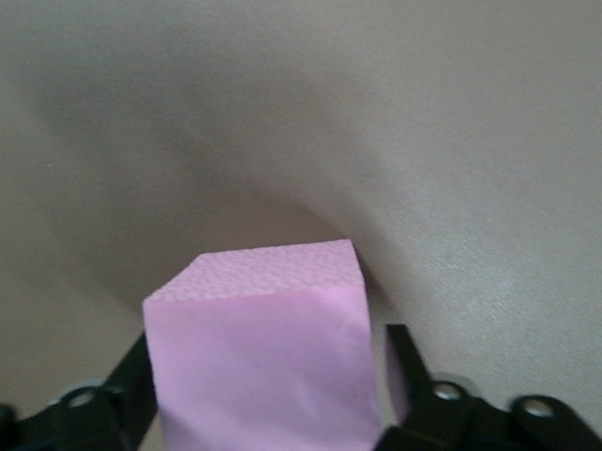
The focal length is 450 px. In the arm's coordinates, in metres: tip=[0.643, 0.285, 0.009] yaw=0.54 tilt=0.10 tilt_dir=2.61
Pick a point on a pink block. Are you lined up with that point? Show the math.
Pink block: at (266, 353)
Going straight down, the gripper lands at: (278, 337)
Error right in the picture ≈ 0.002 m
Error up in the picture ≈ 0.015 m, ignoring height (the point only appears below the landing spot because of the viewpoint)
Picture right, in the arm's axes = (cos(yaw), sin(yaw)) = (cos(0.54), sin(0.54)) = (0.858, 0.514)
Picture up, in the arm's axes = (-sin(yaw), cos(yaw)) = (-0.514, 0.858)
Move = error right · picture right + error up · picture up = 0.002 · (0.858, 0.514) + 0.015 · (-0.514, 0.858) = (-0.006, 0.014) m
New position = tip + move = (0.643, 0.285) + (-0.006, 0.014) = (0.637, 0.299) m
Length of the move = √((-0.006)² + 0.014²) = 0.015 m
Lined up (within 0.02 m)? 0.015 < 0.02, so yes
